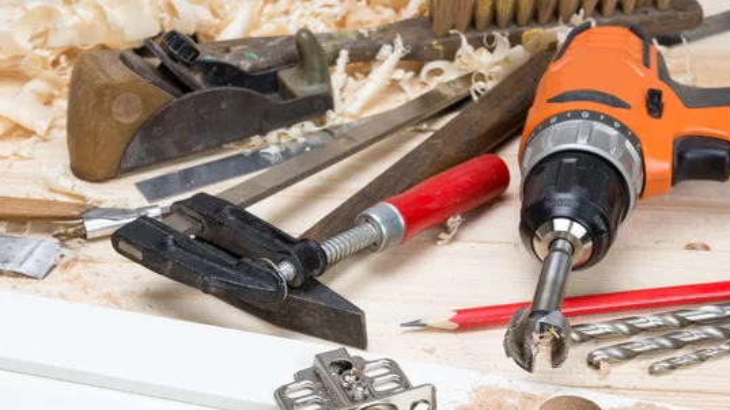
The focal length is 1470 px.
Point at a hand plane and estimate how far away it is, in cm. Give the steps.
Location: (182, 103)
Edge pixels: (68, 122), (329, 76)
Span in pixels = √((329 − 68)² + (122 − 76)²) = 265 px
Physical span ≈ 17.4 cm
Distance = focal length × physical span ÷ span in pixels = 1470 × 17.4 ÷ 265 = 96.5 cm
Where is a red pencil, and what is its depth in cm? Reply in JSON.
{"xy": [620, 303], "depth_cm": 82.6}
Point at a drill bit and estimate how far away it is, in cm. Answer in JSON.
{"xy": [684, 318], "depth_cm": 81.3}
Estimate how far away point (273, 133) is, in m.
1.00
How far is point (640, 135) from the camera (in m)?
0.84
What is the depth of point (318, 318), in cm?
80.5
